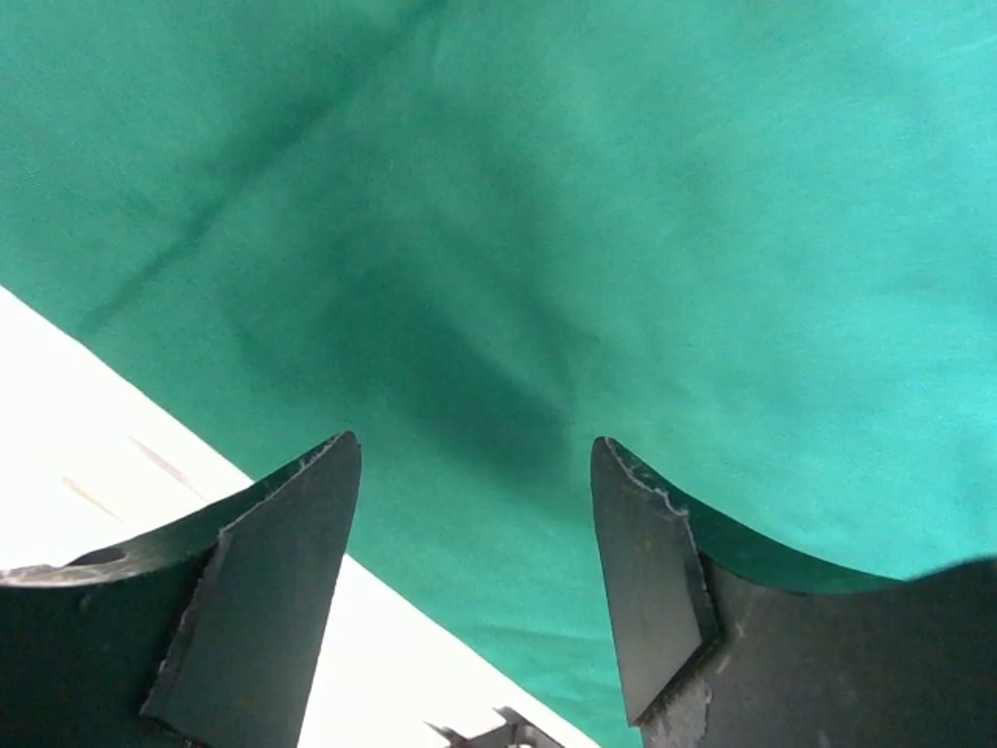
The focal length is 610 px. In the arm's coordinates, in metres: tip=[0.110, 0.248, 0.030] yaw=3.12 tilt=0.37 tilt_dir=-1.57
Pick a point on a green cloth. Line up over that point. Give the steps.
Green cloth: pixel (479, 234)
Spot straight below the gripper: (476, 404)
Error right in the image: about 0.001 m
Error up in the image: about 0.048 m
Image right, in the arm's axes = (cos(yaw), sin(yaw)) = (cos(3.12), sin(3.12)) = (-1.000, 0.022)
Image up, in the arm's axes = (-sin(yaw), cos(yaw)) = (-0.022, -1.000)
Move = error right * image right + error up * image up = 0.001 * (-1.000, 0.022) + 0.048 * (-0.022, -1.000) = (-0.002, -0.048) m
Target = tip + move = (0.110, 0.248) + (-0.002, -0.048) = (0.108, 0.200) m
Distance to move = sqrt((-0.002)^2 + (-0.048)^2) = 0.048 m
Lined up to begin with (within 0.02 m)? 0.048 >= 0.02, so no
